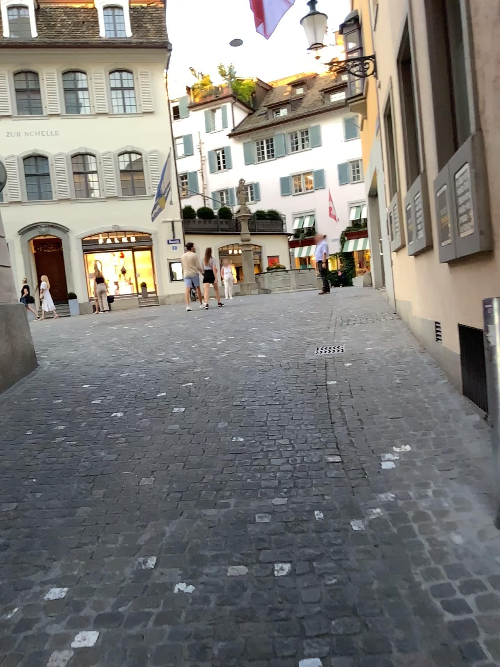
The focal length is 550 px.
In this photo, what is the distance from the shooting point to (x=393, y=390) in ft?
16.1

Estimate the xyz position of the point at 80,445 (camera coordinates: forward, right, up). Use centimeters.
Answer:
(421, -128, -91)

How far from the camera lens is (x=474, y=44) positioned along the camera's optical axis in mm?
3250

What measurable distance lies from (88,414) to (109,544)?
7.66 feet

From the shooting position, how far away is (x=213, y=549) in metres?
2.63

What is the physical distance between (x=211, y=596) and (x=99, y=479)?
1.53 meters

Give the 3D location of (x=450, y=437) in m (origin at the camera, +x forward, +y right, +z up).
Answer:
(3.73, 1.36, -0.75)

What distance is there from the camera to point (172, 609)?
2207 mm

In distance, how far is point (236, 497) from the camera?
3.16 m

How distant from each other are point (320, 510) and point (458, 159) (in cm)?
244

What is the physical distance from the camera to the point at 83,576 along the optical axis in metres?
2.50

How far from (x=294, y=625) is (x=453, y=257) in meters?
2.92

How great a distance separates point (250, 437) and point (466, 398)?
1841mm

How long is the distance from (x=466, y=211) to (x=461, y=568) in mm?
2291

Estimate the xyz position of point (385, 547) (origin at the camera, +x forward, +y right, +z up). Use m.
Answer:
(2.54, 0.63, -1.01)

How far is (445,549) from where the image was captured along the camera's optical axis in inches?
97.1

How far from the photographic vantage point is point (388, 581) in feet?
7.52

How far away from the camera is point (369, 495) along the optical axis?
3.06 meters
